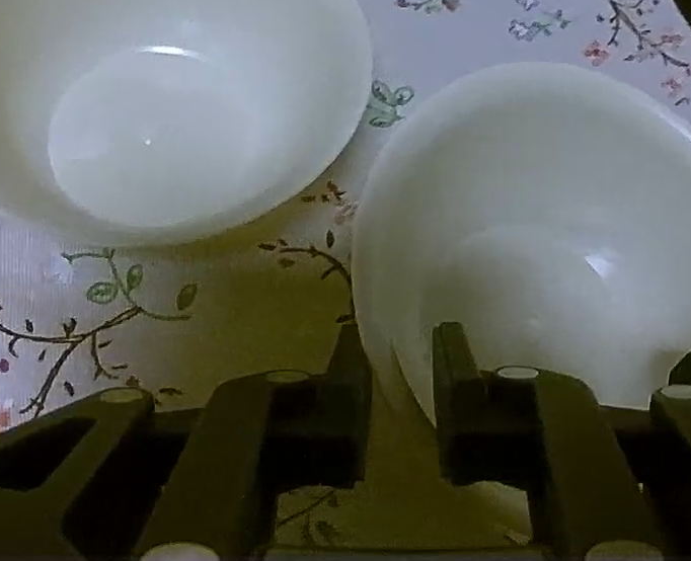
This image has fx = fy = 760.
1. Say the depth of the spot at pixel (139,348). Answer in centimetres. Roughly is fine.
About 19 cm from the camera.
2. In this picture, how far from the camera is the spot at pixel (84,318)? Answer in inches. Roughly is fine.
Estimated at 7 in.
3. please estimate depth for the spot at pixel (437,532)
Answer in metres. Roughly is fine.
I'd estimate 0.18 m.
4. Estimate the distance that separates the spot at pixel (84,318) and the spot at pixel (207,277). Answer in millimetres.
35 mm or so.
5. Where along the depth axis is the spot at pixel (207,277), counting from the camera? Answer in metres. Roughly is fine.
It's 0.20 m away.
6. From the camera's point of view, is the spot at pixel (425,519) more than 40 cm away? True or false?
false
